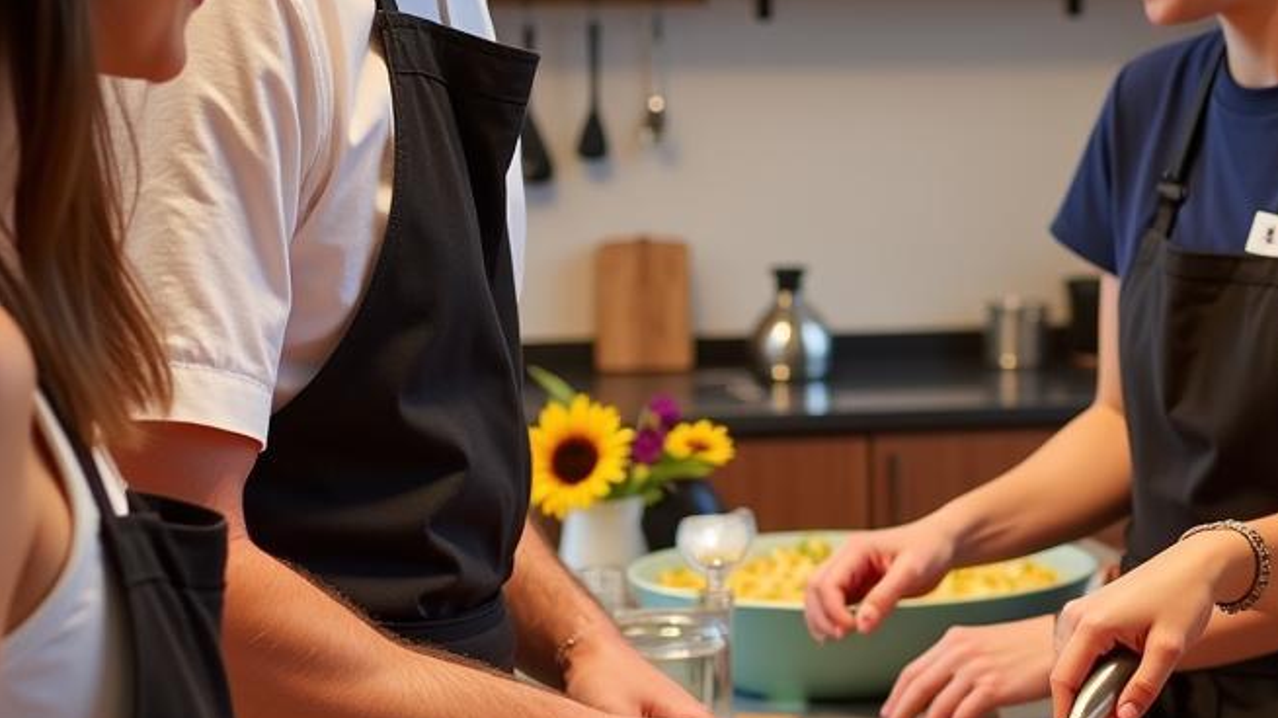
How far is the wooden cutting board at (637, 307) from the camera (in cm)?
541.4
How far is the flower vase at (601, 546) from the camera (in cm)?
284.4
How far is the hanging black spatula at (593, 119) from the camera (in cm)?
539.5
